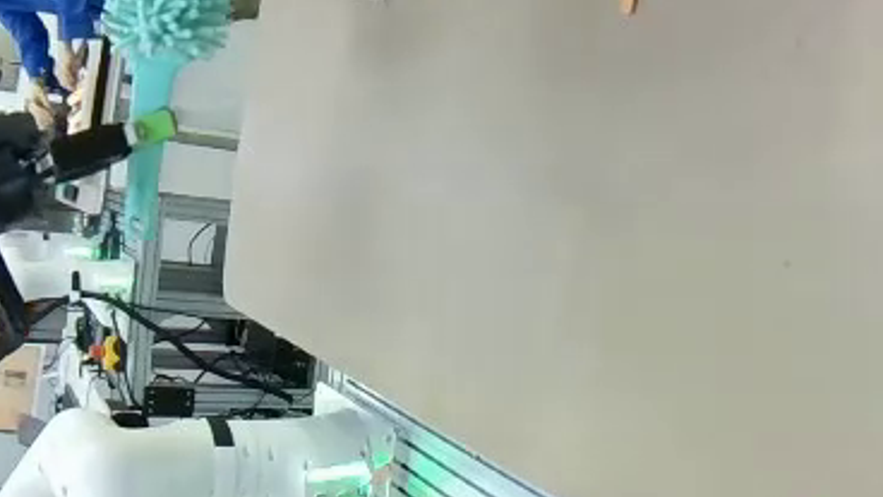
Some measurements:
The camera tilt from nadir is 59 deg.
